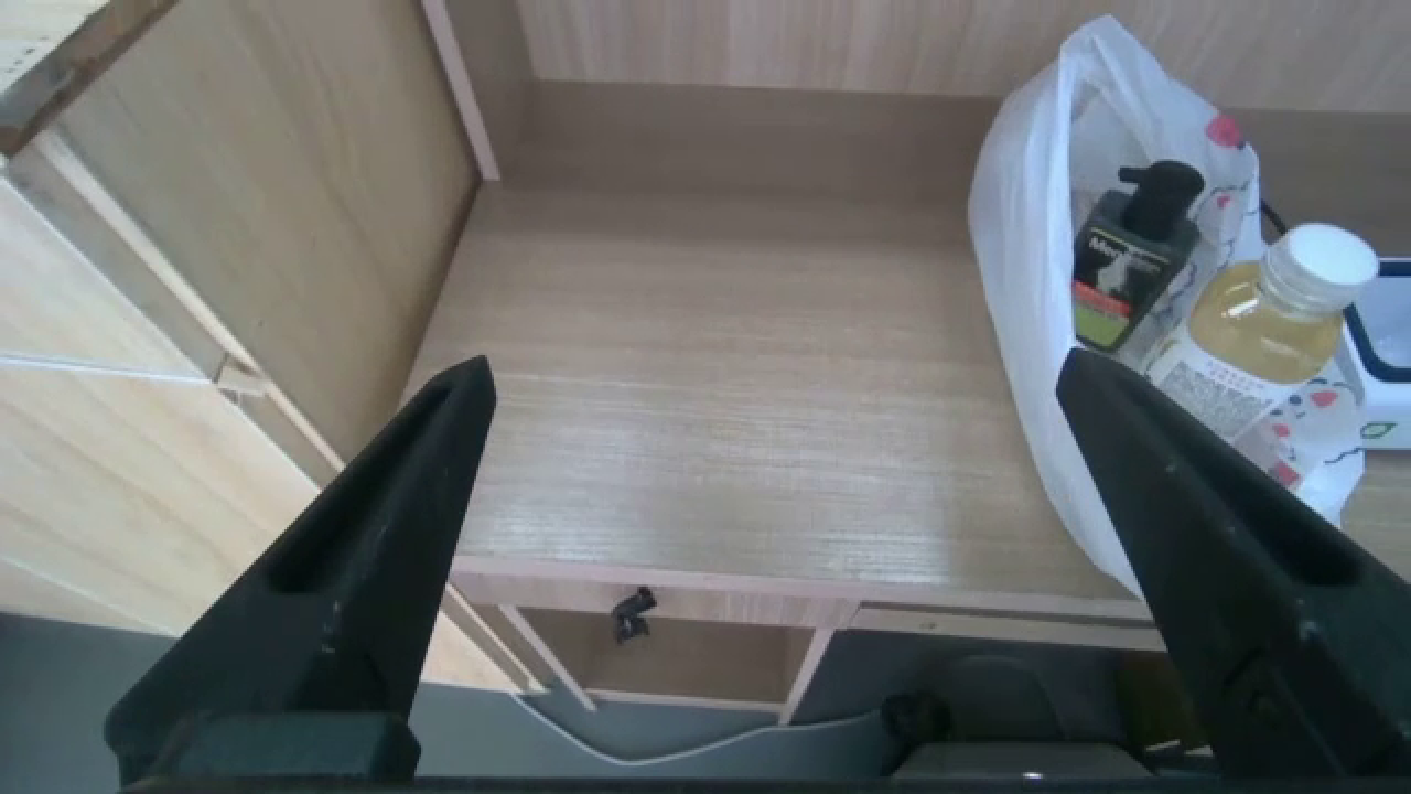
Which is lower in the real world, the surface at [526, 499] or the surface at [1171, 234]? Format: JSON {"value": "surface at [526, 499]"}
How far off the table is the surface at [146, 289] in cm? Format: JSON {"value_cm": 16.5}
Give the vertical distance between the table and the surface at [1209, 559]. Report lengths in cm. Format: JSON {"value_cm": 32.5}
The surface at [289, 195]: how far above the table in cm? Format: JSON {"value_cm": 13.9}
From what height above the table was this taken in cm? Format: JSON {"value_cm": 41.1}
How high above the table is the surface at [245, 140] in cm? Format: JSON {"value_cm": 17.8}
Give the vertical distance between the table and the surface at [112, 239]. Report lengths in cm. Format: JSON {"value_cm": 19.1}
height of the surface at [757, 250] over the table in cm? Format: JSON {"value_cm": 0.0}
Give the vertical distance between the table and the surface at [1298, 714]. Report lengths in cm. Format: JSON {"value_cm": 33.0}
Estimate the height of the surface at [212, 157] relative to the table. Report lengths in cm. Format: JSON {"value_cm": 18.6}
